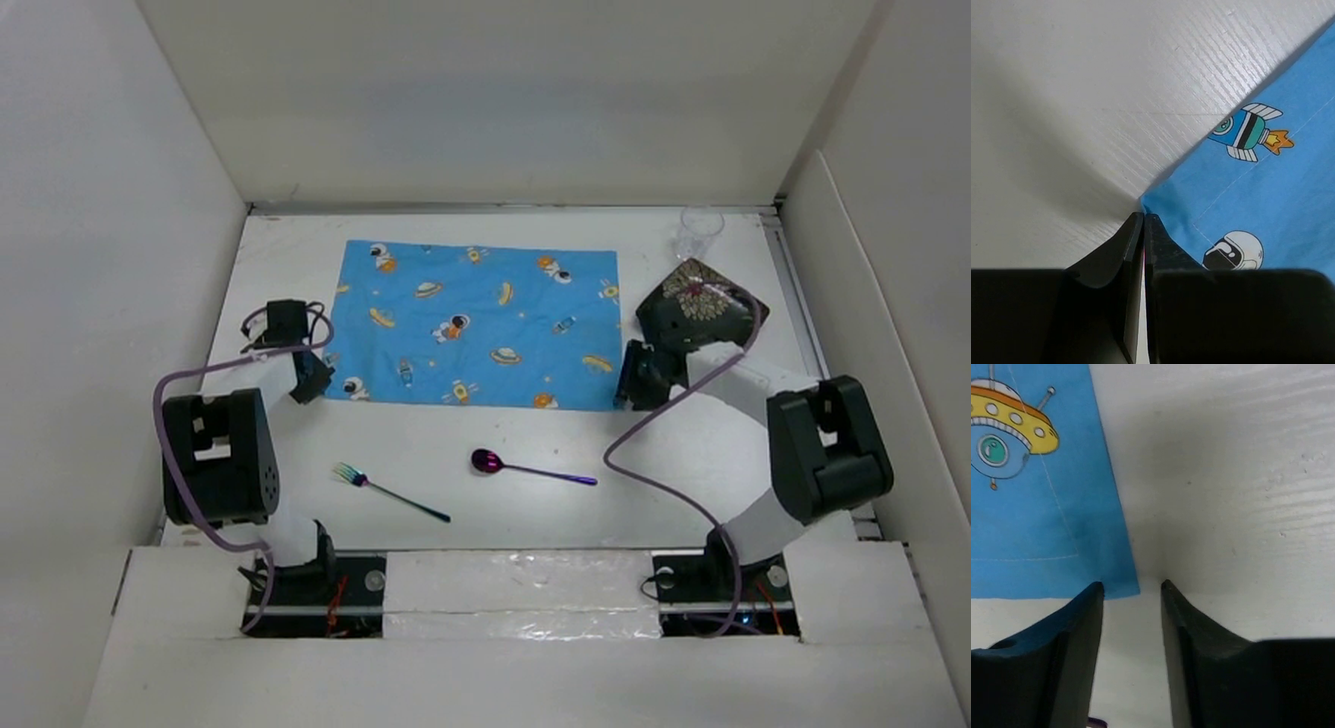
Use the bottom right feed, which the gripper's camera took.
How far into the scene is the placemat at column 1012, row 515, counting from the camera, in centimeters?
about 14.2 centimeters

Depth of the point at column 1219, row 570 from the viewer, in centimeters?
about 14.0 centimeters

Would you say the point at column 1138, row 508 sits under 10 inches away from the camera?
yes

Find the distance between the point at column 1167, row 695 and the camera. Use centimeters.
about 19.8 centimeters

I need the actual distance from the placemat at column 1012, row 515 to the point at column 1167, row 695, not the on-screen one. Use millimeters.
about 149 millimeters

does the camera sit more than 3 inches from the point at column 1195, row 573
yes

